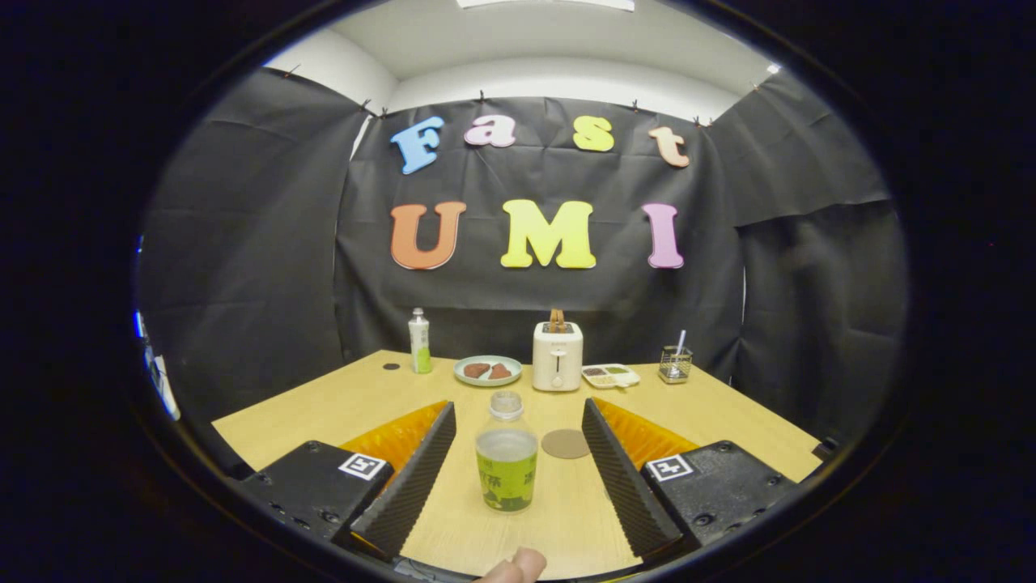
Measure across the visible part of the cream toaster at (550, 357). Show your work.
Physical size ≈ 11.5 cm
Edge pixels: (532, 357), (582, 357)
Apparent size = 582 - 532 = 50 px
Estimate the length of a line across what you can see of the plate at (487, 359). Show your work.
Physical size ≈ 18.8 cm
Edge pixels: (453, 371), (521, 371)
Apparent size = 521 - 453 = 68 px
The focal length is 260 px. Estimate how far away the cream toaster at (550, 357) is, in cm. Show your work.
Depth = focal length * physical size / apparent size = 260 * 11.5 / 50 = 59.8 cm
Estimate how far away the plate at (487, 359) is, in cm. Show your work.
Depth = focal length * physical size / apparent size = 260 * 18.8 / 68 = 71.9 cm
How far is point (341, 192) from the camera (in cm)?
81.7
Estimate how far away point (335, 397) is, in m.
0.422
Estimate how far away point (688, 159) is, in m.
0.903
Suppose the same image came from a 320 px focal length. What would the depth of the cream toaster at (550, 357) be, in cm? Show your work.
Depth = focal length * physical size / apparent size = 320 * 11.5 / 50 = 73.6 cm
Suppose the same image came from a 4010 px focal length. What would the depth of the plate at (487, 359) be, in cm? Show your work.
Depth = focal length * physical size / apparent size = 4010 * 18.8 / 68 = 1108.6 cm
